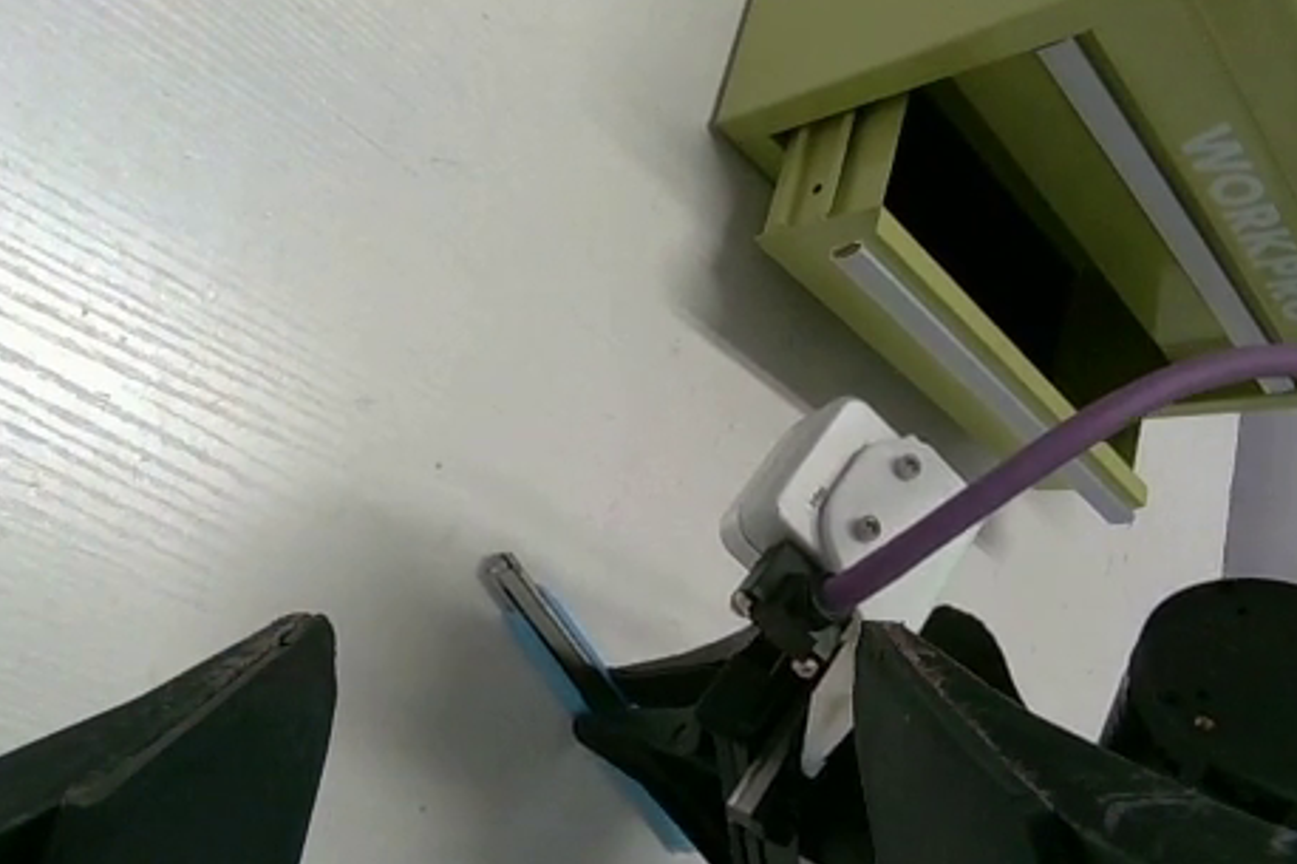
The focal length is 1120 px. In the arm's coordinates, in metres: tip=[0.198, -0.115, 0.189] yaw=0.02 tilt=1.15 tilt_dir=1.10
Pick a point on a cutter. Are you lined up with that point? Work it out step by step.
Cutter: pixel (545, 635)
Where the gripper would land if lowered straight down: (88, 613)
Gap right in the image ≈ 0.141 m
Gap up in the image ≈ -0.011 m
Image right, in the arm's axes = (cos(yaw), sin(yaw)) = (cos(0.02), sin(0.02)) = (1.000, 0.020)
Image up, in the arm's axes = (-sin(yaw), cos(yaw)) = (-0.020, 1.000)
Move = gap right × image right + gap up × image up = 0.141 × (1.000, 0.020) + (-0.011) × (-0.020, 1.000) = (0.141, -0.008) m
Target = tip + move = (0.198, -0.115) + (0.141, -0.008) = (0.339, -0.123) m
Length of the move = √(0.141² + (-0.008)²) = 0.141 m
Lined up (within 0.02 m)? 0.141 ≥ 0.02, so no
